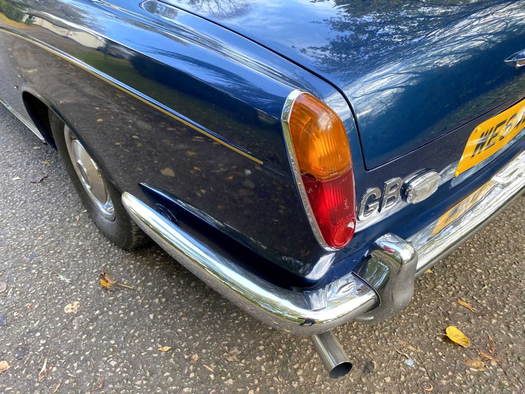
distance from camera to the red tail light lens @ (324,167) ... 1.00 m
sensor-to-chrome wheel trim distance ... 1.68 m
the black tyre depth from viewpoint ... 1.72 m
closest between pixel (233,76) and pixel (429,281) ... pixel (233,76)
